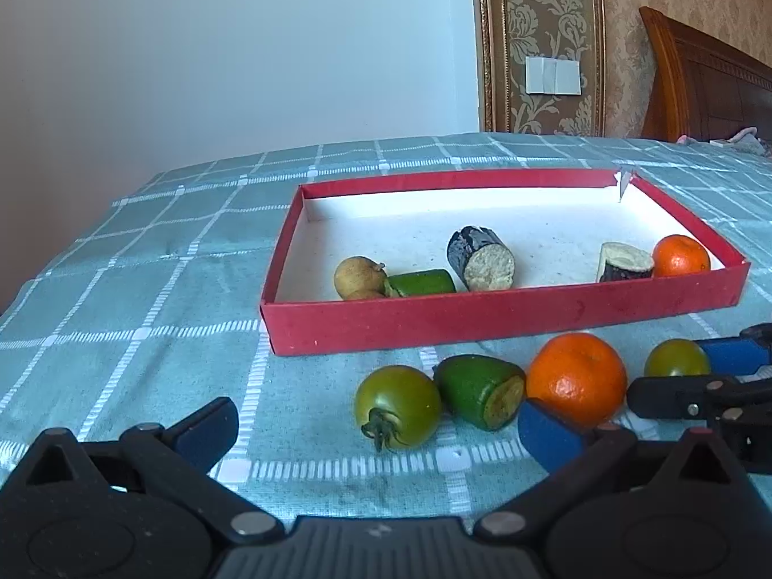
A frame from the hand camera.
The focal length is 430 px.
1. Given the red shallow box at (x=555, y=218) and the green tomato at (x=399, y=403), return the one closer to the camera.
The green tomato
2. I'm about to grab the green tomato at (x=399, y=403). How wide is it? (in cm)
3.4 centimeters
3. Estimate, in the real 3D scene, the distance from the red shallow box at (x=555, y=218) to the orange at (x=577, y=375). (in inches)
9.2 inches
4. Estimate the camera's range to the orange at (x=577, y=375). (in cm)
15.3 centimeters
